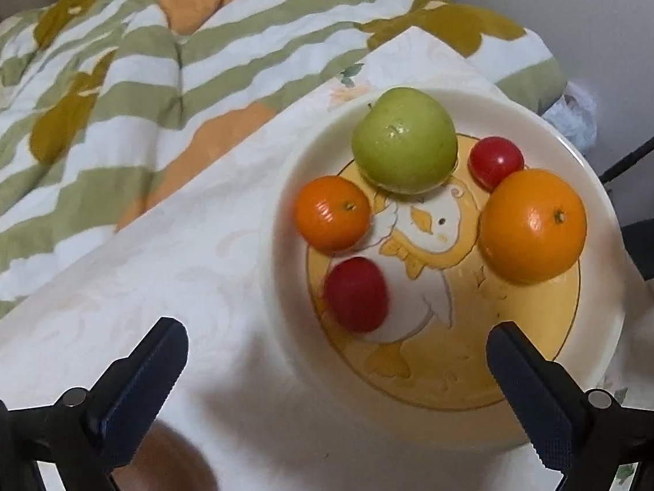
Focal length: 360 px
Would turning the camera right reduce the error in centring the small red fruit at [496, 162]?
Yes
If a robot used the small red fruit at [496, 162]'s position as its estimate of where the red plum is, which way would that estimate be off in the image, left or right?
Right
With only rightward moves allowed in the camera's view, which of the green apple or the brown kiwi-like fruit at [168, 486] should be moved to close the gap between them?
The brown kiwi-like fruit
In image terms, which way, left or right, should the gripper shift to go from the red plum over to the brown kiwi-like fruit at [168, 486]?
Left
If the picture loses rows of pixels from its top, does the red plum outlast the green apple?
Yes
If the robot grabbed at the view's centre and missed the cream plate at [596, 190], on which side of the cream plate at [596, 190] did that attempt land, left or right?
Left
